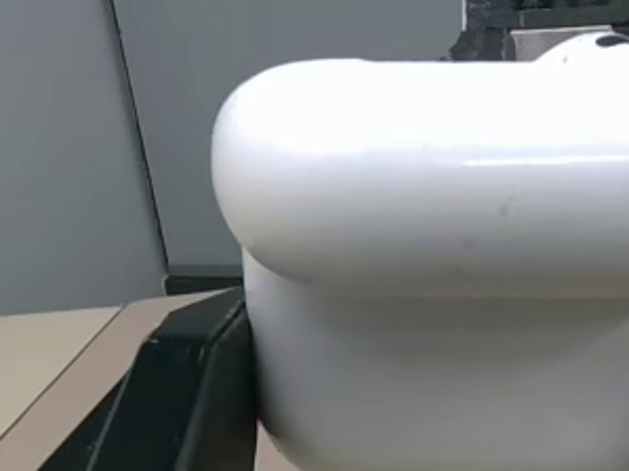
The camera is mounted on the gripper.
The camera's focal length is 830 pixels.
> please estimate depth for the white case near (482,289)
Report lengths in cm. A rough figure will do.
The camera is 7 cm from the white case near (482,289).
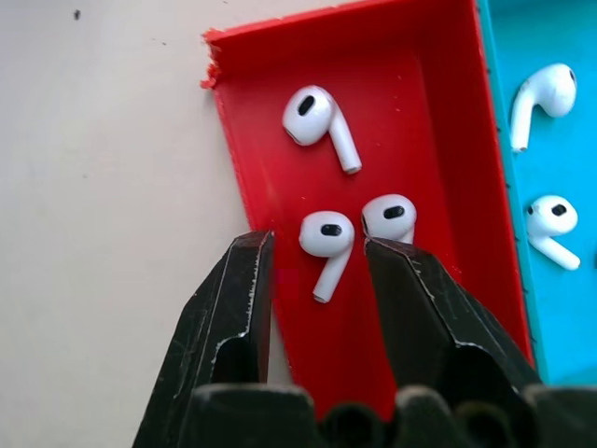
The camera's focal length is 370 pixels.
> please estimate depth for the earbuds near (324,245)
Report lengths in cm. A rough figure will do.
The camera is 12 cm from the earbuds near (324,245).
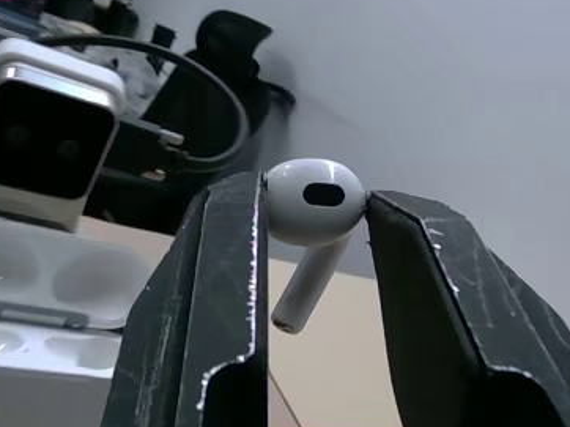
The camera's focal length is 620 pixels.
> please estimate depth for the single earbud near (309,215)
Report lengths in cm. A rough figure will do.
The camera is 10 cm from the single earbud near (309,215).
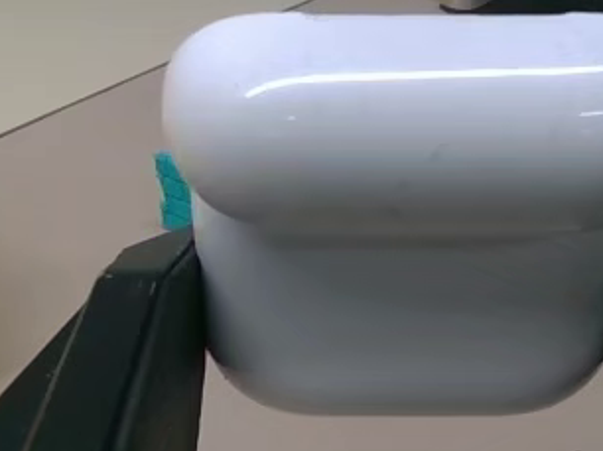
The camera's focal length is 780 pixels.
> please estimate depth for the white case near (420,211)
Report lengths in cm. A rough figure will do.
The camera is 7 cm from the white case near (420,211).
